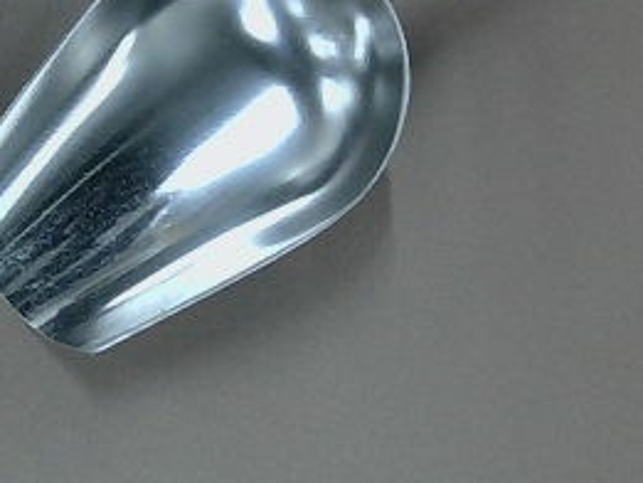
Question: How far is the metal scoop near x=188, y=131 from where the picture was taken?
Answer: 13.5 inches

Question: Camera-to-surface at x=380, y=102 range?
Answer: 13.4 inches

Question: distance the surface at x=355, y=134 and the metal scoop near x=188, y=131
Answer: 2.0 inches

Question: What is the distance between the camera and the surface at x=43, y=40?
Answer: 14.3 inches

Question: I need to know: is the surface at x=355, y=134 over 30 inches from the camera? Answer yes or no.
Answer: No

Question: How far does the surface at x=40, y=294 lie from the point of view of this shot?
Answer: 13.6 inches

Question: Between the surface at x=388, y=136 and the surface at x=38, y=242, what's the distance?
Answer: 4.3 inches

